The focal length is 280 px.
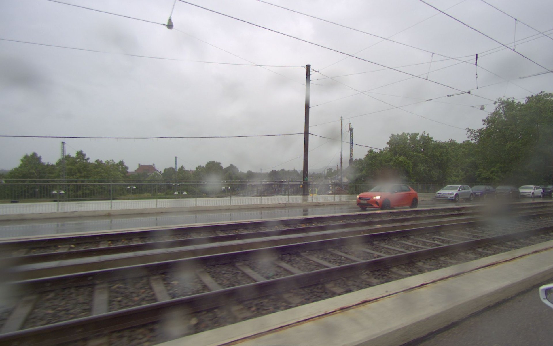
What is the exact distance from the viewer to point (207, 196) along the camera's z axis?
65.2 feet

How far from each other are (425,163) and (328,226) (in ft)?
260

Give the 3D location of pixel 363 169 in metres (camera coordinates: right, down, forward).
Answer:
(10.97, -0.72, 36.91)

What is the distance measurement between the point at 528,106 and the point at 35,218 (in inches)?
2368

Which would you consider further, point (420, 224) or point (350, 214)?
point (350, 214)

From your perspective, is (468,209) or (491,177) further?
(491,177)

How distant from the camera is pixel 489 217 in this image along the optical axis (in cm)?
978

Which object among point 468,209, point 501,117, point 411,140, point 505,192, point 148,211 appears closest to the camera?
point 468,209

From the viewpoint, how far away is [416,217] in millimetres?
9962

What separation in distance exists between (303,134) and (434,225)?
18201 millimetres

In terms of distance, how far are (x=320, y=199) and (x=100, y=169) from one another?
251 ft

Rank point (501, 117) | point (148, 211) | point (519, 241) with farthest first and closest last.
point (501, 117) → point (148, 211) → point (519, 241)

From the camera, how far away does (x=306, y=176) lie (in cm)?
2553

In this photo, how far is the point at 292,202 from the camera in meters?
18.8

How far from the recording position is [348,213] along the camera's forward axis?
1048 cm

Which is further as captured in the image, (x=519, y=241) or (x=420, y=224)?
(x=420, y=224)

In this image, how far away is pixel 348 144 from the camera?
50.7m

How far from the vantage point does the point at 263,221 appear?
8.64 metres

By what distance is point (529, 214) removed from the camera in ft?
36.6

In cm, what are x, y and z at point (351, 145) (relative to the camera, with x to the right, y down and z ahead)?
(1295, -514, 5068)

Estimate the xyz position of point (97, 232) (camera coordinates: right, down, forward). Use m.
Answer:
(-10.69, 3.24, 16.77)

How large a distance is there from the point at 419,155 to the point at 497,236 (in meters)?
76.1

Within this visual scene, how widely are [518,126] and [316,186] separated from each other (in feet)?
154
